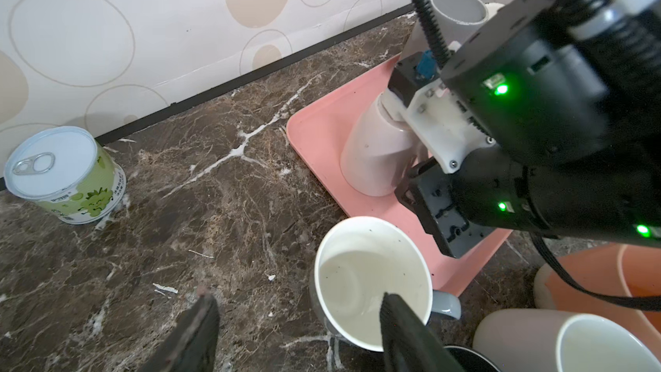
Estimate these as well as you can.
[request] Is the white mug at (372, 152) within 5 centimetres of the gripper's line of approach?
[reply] no
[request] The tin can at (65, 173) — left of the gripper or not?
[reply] yes
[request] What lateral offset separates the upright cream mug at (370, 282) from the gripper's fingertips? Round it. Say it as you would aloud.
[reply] right seven centimetres
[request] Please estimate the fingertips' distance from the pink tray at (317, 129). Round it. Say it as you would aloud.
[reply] twenty-eight centimetres
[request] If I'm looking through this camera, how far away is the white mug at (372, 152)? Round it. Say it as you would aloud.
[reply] twenty-seven centimetres
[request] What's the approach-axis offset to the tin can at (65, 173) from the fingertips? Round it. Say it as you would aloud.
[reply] fifteen centimetres
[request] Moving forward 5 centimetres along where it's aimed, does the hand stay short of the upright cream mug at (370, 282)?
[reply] yes
